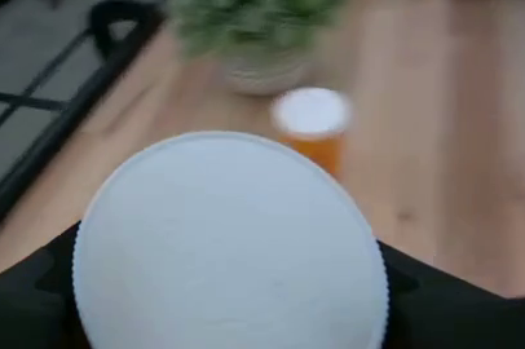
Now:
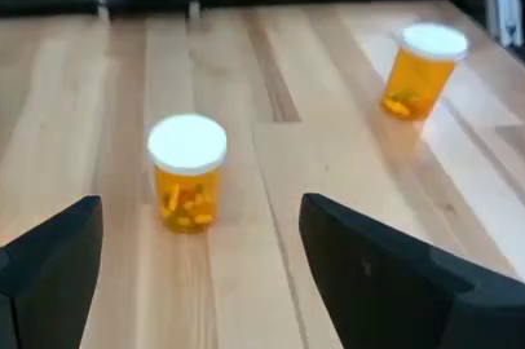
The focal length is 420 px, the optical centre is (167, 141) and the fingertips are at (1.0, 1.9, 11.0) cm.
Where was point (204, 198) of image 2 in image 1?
out of view
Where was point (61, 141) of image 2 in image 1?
[404, 118]
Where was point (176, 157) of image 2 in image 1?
out of view
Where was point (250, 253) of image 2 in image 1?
out of view
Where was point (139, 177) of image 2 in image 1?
[503, 170]
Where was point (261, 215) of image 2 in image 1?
out of view
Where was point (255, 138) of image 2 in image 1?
out of view
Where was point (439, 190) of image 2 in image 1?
out of view
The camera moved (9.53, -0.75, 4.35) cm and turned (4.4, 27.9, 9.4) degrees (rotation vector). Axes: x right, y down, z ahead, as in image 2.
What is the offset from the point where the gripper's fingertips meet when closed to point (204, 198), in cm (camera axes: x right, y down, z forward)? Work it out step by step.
Same point in image 1: out of view, so can't triangulate
Depth ~ 25.1 cm
Right of the camera = (x - centre x) * depth / focal length = (204 - 167) * 25.1 / 420 = 2.2 cm
Down from the camera = (y - centre y) * depth / focal length = (198 - 141) * 25.1 / 420 = 3.4 cm
From the fingertips = (right, down, depth) - fingertips = (2.2, 3.4, 25.1) - (1.0, 1.9, 11.0) = (1.2, 1.5, 14.1) cm
Between the fingers? no
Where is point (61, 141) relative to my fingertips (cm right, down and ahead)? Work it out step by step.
Same point in image 1: (404, 118)
Lens distortion: small
Without the rotation = (404, 118) rotated by (-4.4, -27.9, -9.4) degrees = (175, 134)
Shift in x = 175 - 61 = 114 px
Pixels from centre = 175 - 167 = 8 px
Depth = (focal length * move right - pixels from centre * move ahead) / shift = (420 * 9.53 - 8 * 4.35) / 114 = (4002.6 - 34.8) / 114 = 3967.8 / 114 = 34.8 cm
Right of the camera = (x - centre x) * depth / focal length = (61 - 167) * 34.8 / 420 = -8.8 cm
Down from the camera = (y - centre y) * depth / focal length = (141 - 141) * 34.8 / 420 = 0.0 cm
From the fingertips = (right, down, depth) - fingertips = (-8.8, 0.0, 34.8) - (1.0, 1.9, 11.0) = (-9.8, -1.9, 23.8) cm
Between the fingers? no
